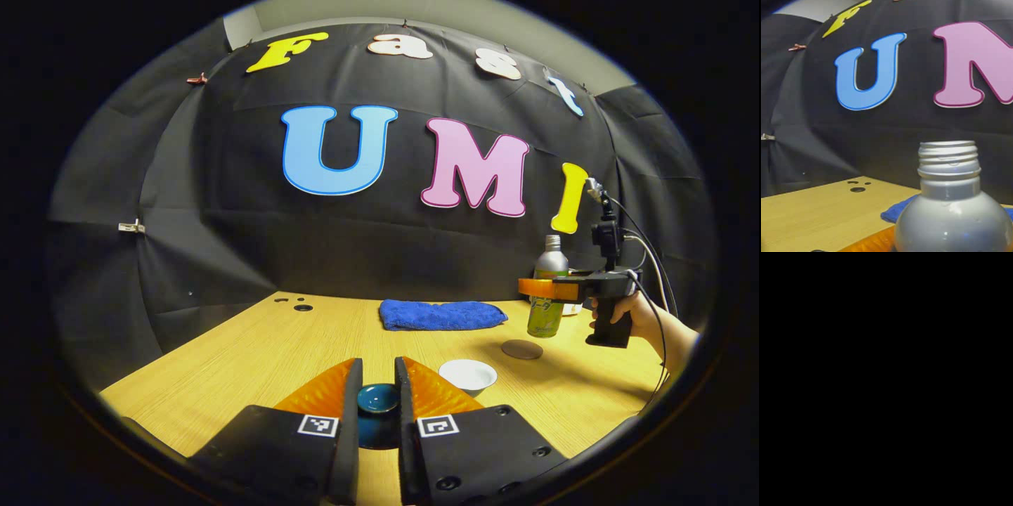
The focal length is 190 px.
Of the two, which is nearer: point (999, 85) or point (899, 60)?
point (999, 85)

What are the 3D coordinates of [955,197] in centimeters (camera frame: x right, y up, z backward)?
(3.2, -3.8, -8.1)

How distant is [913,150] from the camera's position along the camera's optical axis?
57.0cm

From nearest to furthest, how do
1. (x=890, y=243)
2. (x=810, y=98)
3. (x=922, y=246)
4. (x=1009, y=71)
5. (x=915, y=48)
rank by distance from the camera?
(x=922, y=246) → (x=890, y=243) → (x=1009, y=71) → (x=915, y=48) → (x=810, y=98)

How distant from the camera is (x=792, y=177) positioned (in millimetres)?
822

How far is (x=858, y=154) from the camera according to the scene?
2.437ft

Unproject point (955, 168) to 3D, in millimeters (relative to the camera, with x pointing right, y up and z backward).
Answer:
(31, -22, -83)

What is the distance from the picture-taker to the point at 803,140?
86.0cm

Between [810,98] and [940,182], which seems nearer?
[940,182]

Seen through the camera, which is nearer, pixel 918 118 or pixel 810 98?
pixel 918 118

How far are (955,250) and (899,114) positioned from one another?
53.7 centimetres

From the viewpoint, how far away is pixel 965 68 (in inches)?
17.40

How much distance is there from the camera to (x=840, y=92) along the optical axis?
2.500ft

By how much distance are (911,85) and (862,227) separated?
437 millimetres

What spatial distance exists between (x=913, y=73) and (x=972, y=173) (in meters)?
0.506

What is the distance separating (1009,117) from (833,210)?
52.3 cm

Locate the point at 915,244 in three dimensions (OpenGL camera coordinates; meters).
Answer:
(0.010, -0.063, -0.076)

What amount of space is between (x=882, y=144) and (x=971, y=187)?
1.881 ft

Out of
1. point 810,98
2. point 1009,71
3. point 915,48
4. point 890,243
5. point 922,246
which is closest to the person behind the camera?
point 922,246

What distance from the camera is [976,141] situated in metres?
0.439

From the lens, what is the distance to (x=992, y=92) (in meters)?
0.401

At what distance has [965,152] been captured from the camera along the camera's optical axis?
0.085 metres

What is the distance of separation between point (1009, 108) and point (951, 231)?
40.7cm
